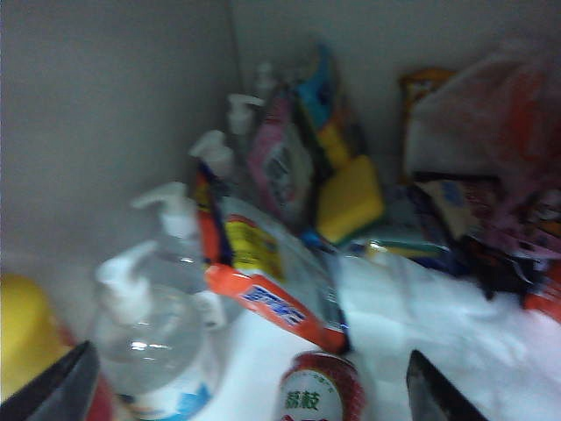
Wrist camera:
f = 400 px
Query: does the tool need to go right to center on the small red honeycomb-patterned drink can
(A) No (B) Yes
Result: B
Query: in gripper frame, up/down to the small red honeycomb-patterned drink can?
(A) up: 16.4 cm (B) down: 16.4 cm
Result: B
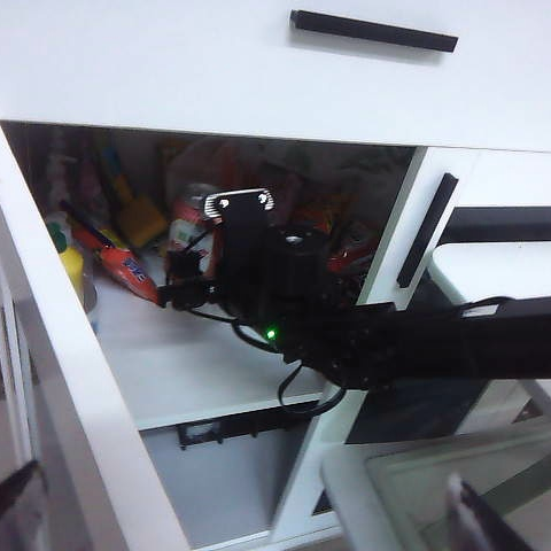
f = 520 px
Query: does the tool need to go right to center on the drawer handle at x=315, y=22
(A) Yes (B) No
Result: A
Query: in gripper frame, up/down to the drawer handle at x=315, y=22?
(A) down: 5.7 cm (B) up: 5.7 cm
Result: B
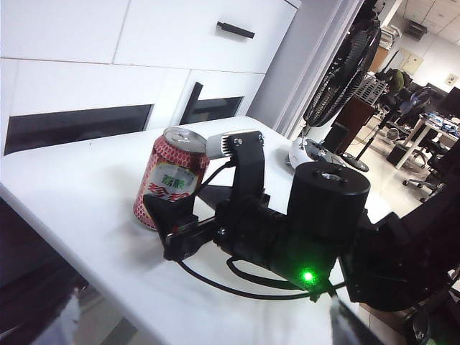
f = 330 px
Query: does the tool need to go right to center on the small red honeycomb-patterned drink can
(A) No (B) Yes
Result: A
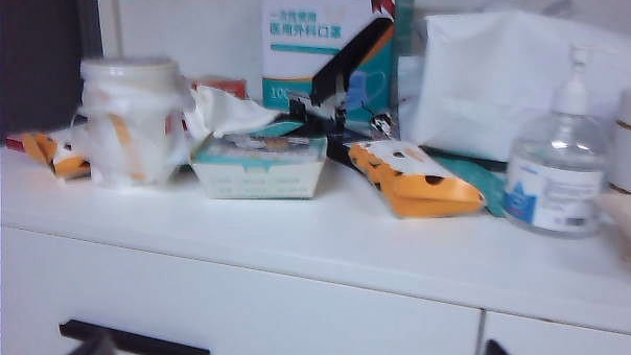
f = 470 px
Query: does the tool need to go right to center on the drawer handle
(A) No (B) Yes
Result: A
